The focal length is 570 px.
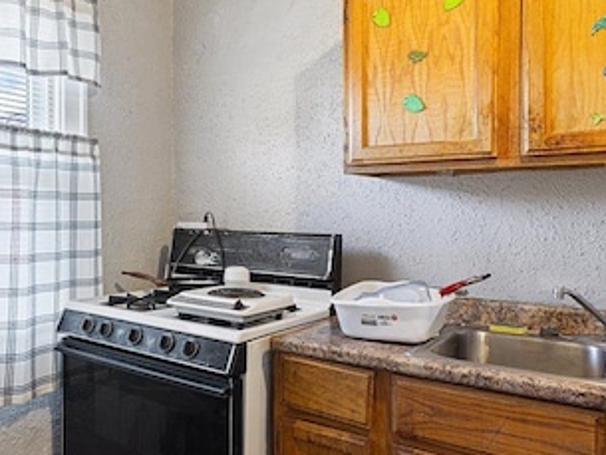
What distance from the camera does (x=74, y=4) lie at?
2.11m

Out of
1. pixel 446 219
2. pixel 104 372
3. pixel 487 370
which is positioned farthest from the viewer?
pixel 446 219

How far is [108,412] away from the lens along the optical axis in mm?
1927

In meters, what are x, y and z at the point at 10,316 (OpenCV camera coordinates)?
(-1.01, 0.31, 1.83)

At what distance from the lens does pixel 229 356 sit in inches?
64.8

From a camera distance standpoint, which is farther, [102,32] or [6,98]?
[102,32]

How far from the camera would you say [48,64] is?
198 centimetres

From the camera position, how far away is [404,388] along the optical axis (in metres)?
1.61

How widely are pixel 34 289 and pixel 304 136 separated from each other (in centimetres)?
126

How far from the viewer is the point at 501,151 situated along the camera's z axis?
1.83 metres

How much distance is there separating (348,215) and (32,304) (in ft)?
4.20

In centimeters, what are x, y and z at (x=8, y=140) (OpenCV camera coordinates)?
(-102, -31, 182)

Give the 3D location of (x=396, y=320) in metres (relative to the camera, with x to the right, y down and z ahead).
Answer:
(0.25, 0.27, 1.75)

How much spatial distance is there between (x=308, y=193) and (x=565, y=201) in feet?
2.94

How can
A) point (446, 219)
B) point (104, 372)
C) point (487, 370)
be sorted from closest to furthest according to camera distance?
point (487, 370), point (104, 372), point (446, 219)

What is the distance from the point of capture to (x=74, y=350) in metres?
1.97

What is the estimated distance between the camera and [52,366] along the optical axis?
202cm

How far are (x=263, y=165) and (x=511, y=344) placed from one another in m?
1.19

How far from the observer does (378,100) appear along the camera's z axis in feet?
6.50

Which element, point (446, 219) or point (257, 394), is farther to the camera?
point (446, 219)

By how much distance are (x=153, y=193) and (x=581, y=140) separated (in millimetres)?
1707

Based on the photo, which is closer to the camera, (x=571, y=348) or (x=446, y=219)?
(x=571, y=348)

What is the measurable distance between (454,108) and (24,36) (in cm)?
145
